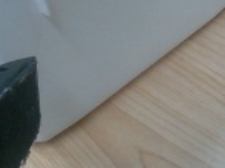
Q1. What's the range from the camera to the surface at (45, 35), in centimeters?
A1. 12.3 centimeters.

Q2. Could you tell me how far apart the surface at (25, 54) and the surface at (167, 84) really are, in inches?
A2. approx 3.2 inches

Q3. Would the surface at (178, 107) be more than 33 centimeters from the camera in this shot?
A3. No

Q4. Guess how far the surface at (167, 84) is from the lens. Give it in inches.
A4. About 6.9 inches from the camera.

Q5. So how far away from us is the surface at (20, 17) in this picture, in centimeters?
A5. About 11.3 centimeters.

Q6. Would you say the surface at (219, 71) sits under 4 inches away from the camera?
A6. No

